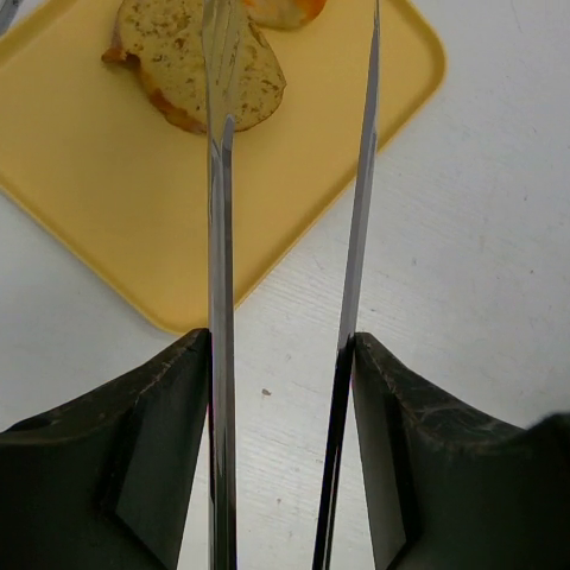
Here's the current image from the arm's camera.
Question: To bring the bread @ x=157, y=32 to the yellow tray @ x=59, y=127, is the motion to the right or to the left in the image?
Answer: left

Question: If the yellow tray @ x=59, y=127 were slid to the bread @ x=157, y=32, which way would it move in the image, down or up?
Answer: up

